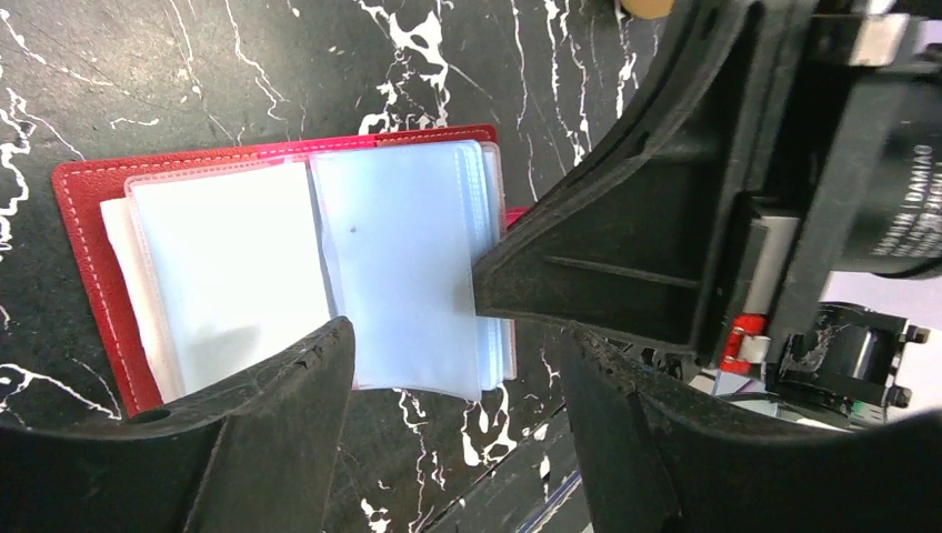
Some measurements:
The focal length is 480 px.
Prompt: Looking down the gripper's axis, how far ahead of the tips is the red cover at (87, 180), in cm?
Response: 3.2

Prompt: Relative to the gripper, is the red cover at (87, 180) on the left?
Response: yes

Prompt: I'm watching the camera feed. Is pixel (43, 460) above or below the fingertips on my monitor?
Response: below

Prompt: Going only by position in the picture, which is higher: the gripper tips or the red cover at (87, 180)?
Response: the red cover at (87, 180)

